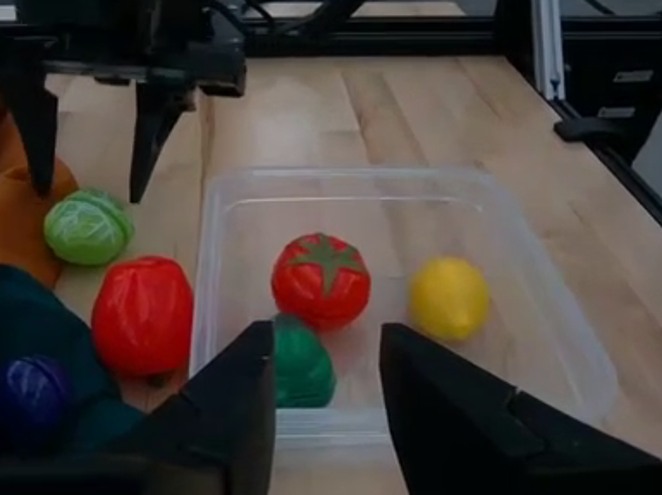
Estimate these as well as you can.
Q1. In this picture, the lemon is left of the gripper or right?
A1. Right

Q2. What forward distance along the gripper's pointing direction separates the fingertips from the lemon in mm? Roughly is fine. Don't use digits.
A2. One hundred seventy-one millimetres

Q3. Report fingertip-to-tomato range. Use mm. Roughly is fine. Don't use digits.
A3. One hundred seventy-seven millimetres

